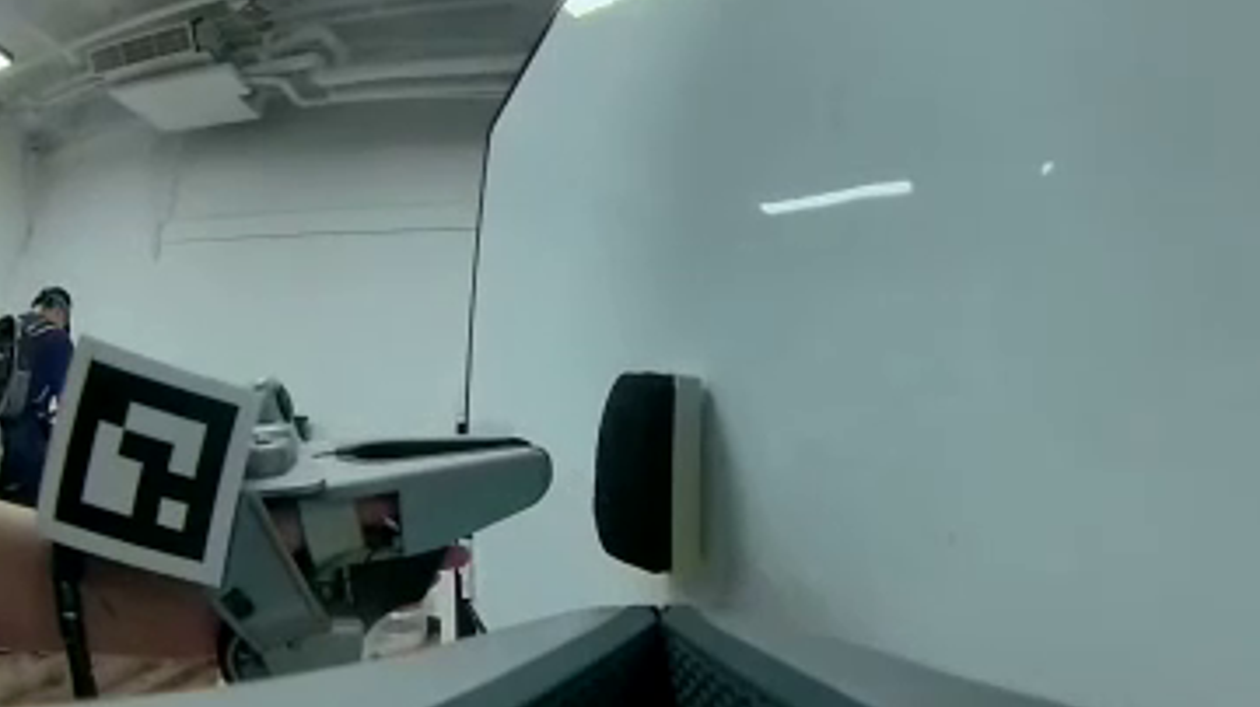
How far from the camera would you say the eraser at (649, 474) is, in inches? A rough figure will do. about 11 inches
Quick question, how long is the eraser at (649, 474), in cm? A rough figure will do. about 11 centimetres
